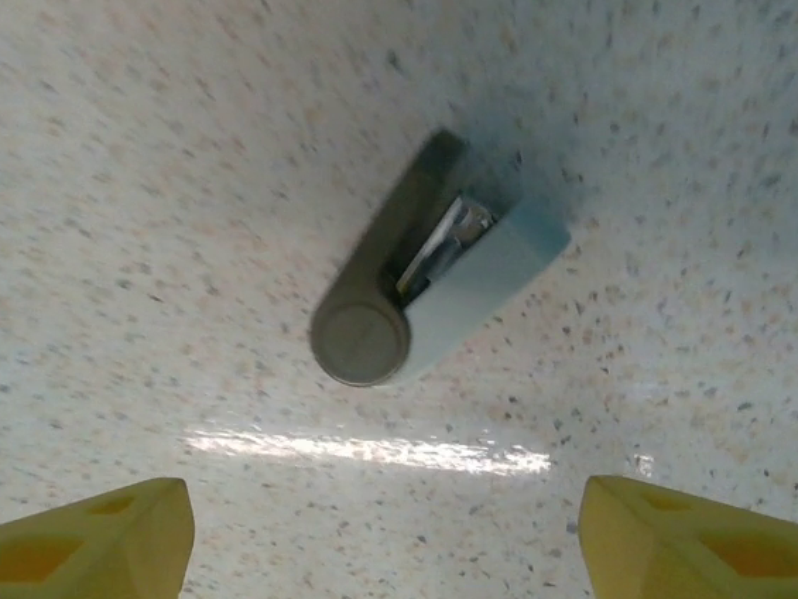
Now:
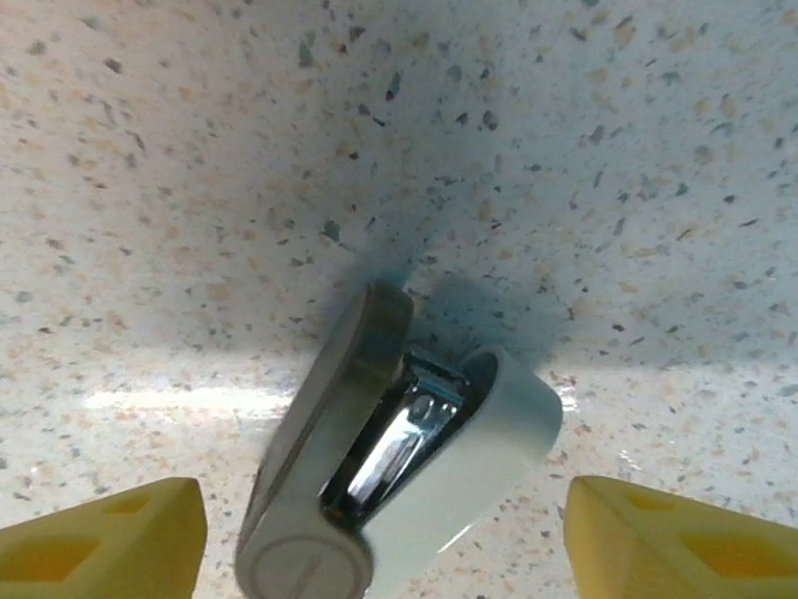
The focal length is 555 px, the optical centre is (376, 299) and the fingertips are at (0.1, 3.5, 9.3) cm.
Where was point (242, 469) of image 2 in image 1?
[319, 268]
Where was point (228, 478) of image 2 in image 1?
[308, 276]
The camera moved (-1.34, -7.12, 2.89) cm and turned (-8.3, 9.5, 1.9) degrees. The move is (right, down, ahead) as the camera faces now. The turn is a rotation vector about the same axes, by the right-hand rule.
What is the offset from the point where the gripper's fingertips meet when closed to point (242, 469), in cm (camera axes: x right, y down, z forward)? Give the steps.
Match in image 1: (319, 268)
Lens distortion: small
Without the rotation = (319, 268) rotated by (8.3, -9.5, -1.9) degrees = (219, 187)
Disparity in y = 187 - 469 = -282 px
Pixels from centre = 187 - 299 = -112 px
Depth = (focal length * move down - pixels from centre * move ahead) / disparity = (555 * (-7.12) - (-112) * 2.89) / (-282) = (-3951.6 - (-323.68)) / (-282) = -3627.92 / (-282) = 12.9 cm
Right of the camera = (x - centre x) * depth / focal length = (242 - 376) * 12.9 / 555 = -3.1 cm
Down from the camera = (y - centre y) * depth / focal length = (469 - 299) * 12.9 / 555 = 4.0 cm
Offset = (right, down, depth) - fingertips = (-3.1, 4.0, 12.9) - (0.1, 3.5, 9.3) = (-3.2, 0.5, 3.6) cm
Between the fingers? no
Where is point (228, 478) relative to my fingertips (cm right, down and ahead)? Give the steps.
Match in image 1: (308, 276)
Lens distortion: small
Without the rotation = (308, 276) rotated by (8.3, -9.5, -1.9) degrees = (207, 196)
Disparity in y = 196 - 478 = -282 px
Pixels from centre = 196 - 299 = -103 px
Depth = (focal length * move down - pixels from centre * move ahead) / disparity = (555 * (-7.12) - (-103) * 2.89) / (-282) = (-3951.6 - (-297.67)) / (-282) = -3653.93 / (-282) = 13.0 cm
Right of the camera = (x - centre x) * depth / focal length = (228 - 376) * 13.0 / 555 = -3.5 cm
Down from the camera = (y - centre y) * depth / focal length = (478 - 299) * 13.0 / 555 = 4.2 cm
Offset = (right, down, depth) - fingertips = (-3.5, 4.2, 13.0) - (0.1, 3.5, 9.3) = (-3.6, 0.7, 3.7) cm
Between the fingers? no
